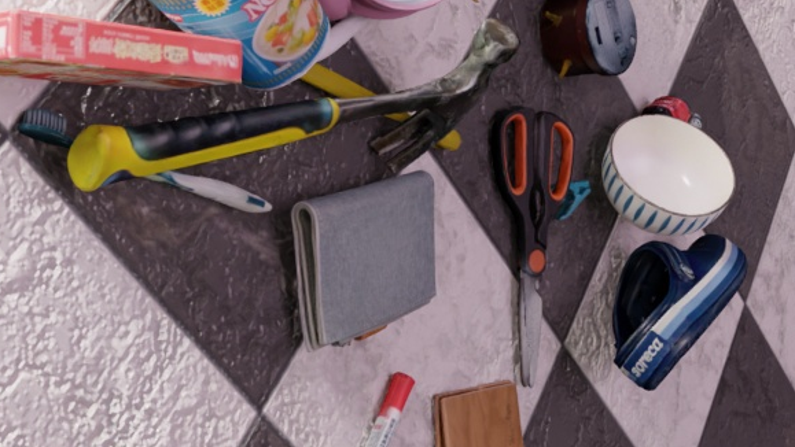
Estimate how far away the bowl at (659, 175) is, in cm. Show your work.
Opposite edges: (600, 177), (736, 177)
Real size: about 12.2 cm
Apparent size = 736 - 600 = 136 px
Focal length: about 1260 px
Depth = focal length * real size / apparent size = 1260 * 12.2 / 136 = 113.0 cm
